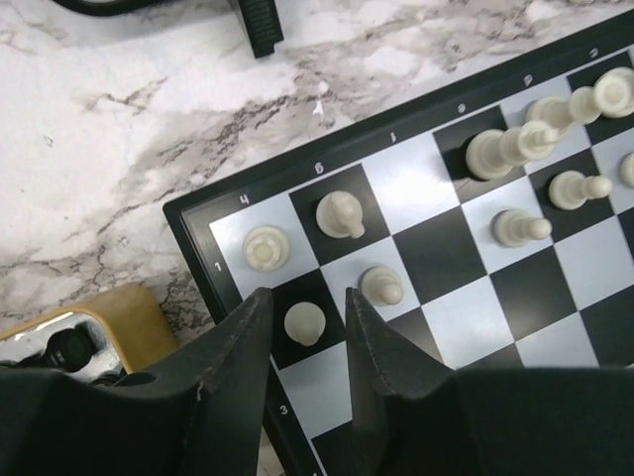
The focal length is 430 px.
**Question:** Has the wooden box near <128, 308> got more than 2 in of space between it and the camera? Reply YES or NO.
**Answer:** YES.

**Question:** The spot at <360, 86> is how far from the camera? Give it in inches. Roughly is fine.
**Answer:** Approximately 7 in.

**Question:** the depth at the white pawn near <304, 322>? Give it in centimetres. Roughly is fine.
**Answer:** Roughly 17 cm from the viewpoint.

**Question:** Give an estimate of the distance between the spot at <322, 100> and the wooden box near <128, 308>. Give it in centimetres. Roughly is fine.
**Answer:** They're about 11 cm apart.

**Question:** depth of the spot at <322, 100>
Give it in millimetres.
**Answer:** Roughly 186 mm from the viewpoint.

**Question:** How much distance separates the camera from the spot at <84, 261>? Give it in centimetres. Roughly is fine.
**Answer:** Maybe 18 cm.

